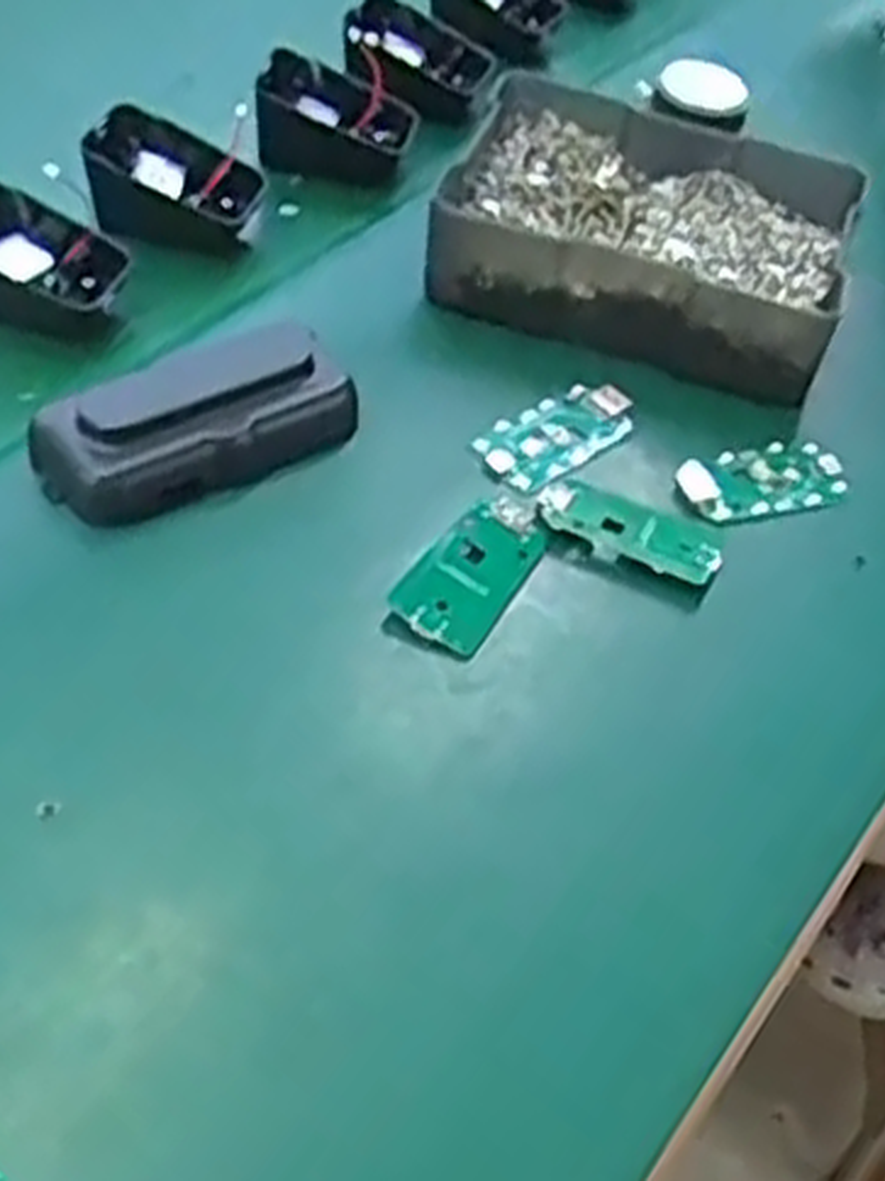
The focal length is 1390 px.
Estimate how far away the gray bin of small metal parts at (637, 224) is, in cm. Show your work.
Edge pixels: (439, 186), (844, 302)
Physical span ≈ 17.1 cm
Span in pixels = √((844 − 439)² + (302 − 186)²) = 421 px
Depth = focal length × physical span ÷ span in pixels = 1390 × 17.1 ÷ 421 = 56.5 cm
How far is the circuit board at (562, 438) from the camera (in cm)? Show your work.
Edge pixels: (488, 475), (629, 397)
Physical span ≈ 5.9 cm
Span in pixels = √((629 − 488)² + (475 − 397)²) = 161 px
Depth = focal length × physical span ÷ span in pixels = 1390 × 5.9 ÷ 161 = 50.9 cm
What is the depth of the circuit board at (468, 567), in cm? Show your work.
Edge pixels: (517, 501), (420, 640)
Physical span ≈ 5.5 cm
Span in pixels = √((517 − 420)² + (640 − 501)²) = 169 px
Depth = focal length × physical span ÷ span in pixels = 1390 × 5.5 ÷ 169 = 45.2 cm
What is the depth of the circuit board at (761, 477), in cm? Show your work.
Edge pixels: (679, 495), (843, 466)
Physical span ≈ 6.0 cm
Span in pixels = √((843 − 679)² + (495 − 466)²) = 167 px
Depth = focal length × physical span ÷ span in pixels = 1390 × 6.0 ÷ 167 = 49.9 cm
